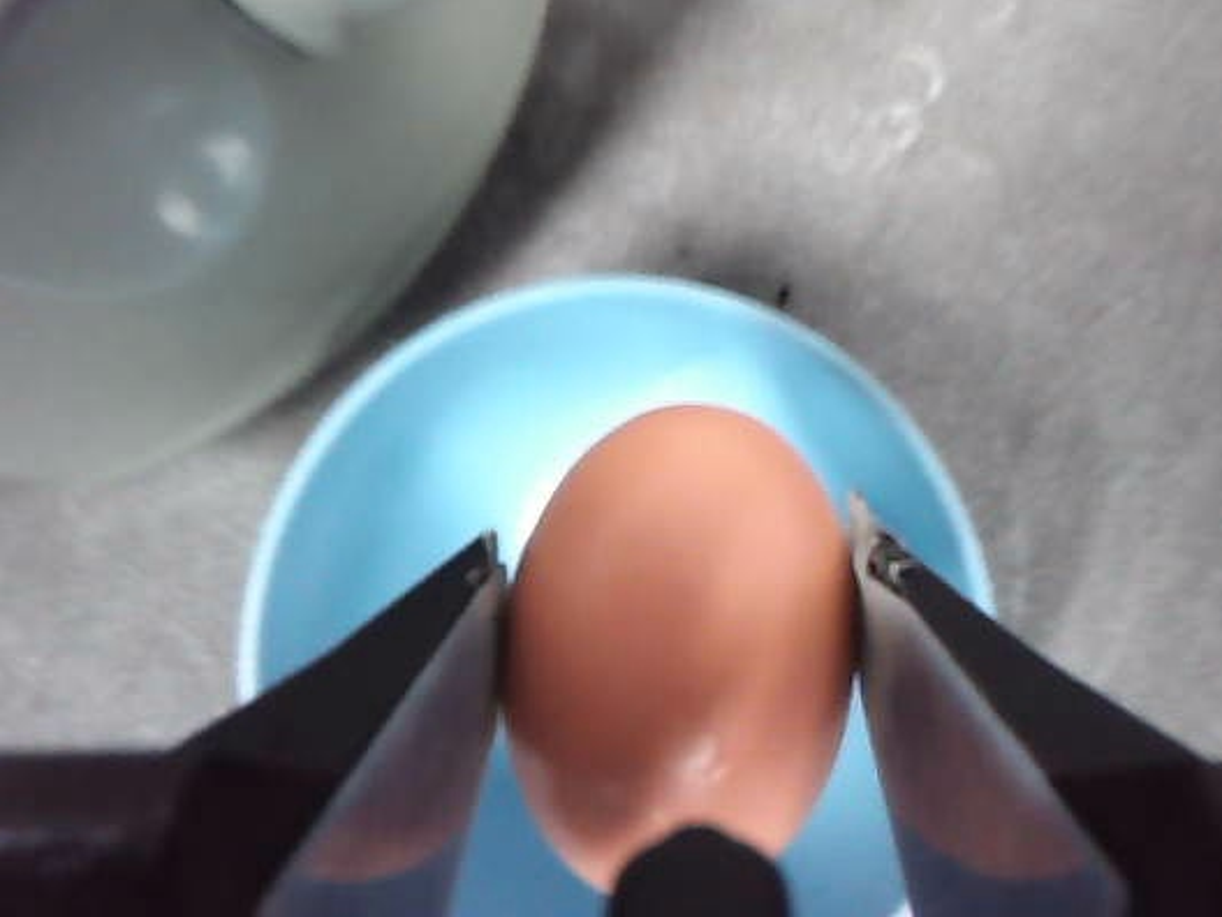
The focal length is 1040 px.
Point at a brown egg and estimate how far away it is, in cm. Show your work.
Pixel: (681, 603)
Edge pixels: (508, 648), (852, 648)
Apparent size = 852 − 508 = 344 px
Actual size ≈ 3.9 cm
Depth = focal length × actual size / apparent size = 1040 × 3.9 / 344 = 11.8 cm
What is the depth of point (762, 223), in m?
0.228
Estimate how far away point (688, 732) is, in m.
0.106
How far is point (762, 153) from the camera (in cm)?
23.0
